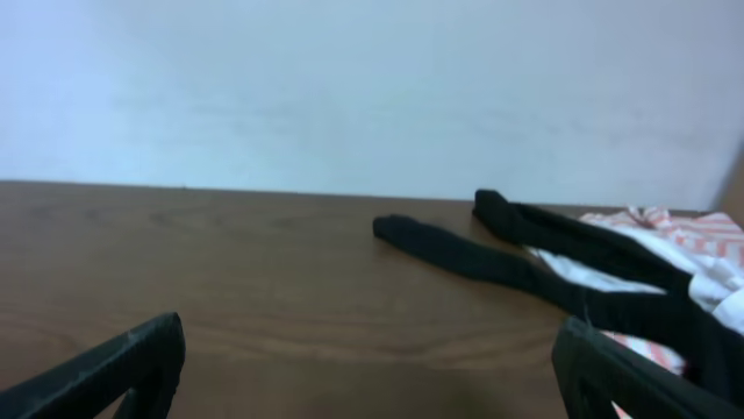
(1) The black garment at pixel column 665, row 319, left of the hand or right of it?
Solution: right
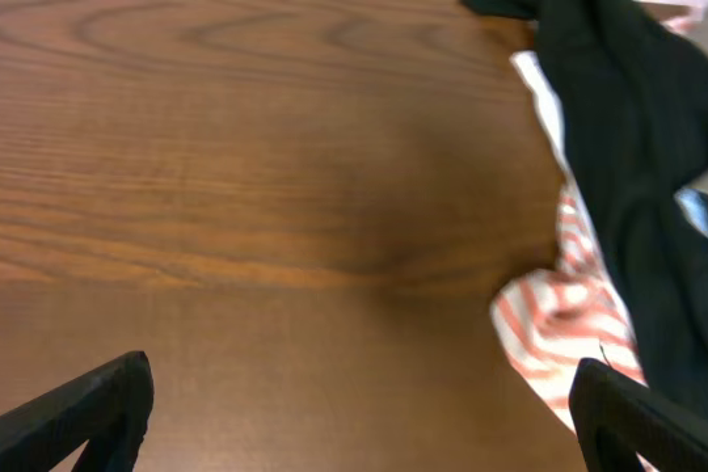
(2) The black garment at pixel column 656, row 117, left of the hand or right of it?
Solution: right
